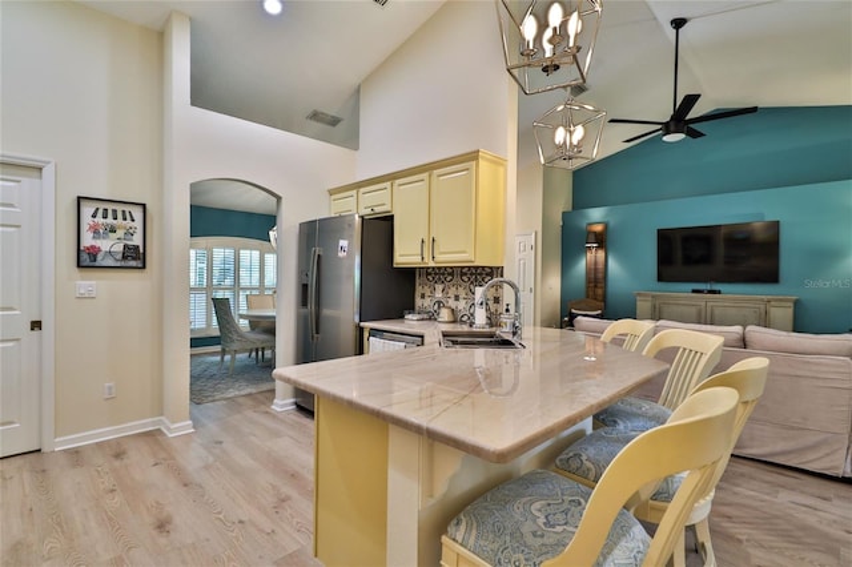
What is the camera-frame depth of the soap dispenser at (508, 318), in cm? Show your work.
Edges: (508, 303), (507, 332)
Real span across the view ≈ 16.6 cm
Span in the image = √((508 − 507)² + (332 − 303)²) = 29 px
Focal length ≈ 400 px
Distance from the camera = focal length × real span / span in the image = 400 × 16.6 / 29 = 229.0 cm
